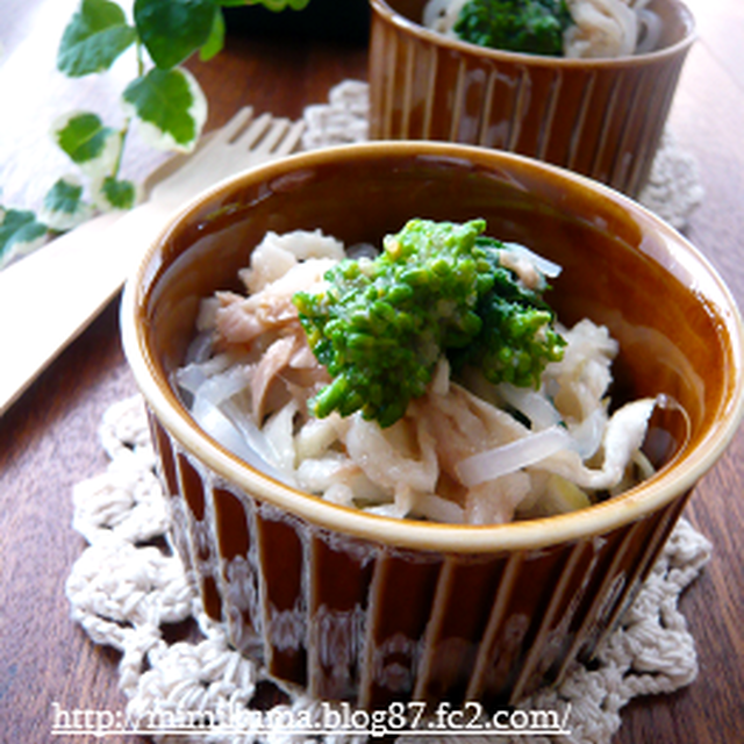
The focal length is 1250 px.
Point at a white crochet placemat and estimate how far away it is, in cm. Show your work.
Location: (655, 195)
Endpoints: (306, 108), (700, 188)
Span in the image = sqrt((700 - 306)^2 + (188 - 108)^2) = 402 px
Physical span: about 10.5 cm
Distance = focal length * physical span / span in the image = 1250 * 10.5 / 402 = 32.6 cm
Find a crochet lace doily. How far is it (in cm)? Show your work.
Location: (229, 680)
Endpoints: (71, 606), (685, 522)
Span in the image = sqrt((685 - 71)^2 + (606 - 522)^2) = 620 px
Physical span: about 10.0 cm
Distance = focal length * physical span / span in the image = 1250 * 10.0 / 620 = 20.2 cm
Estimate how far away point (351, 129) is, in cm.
33.0
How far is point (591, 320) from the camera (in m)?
0.225
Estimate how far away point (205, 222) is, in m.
0.208
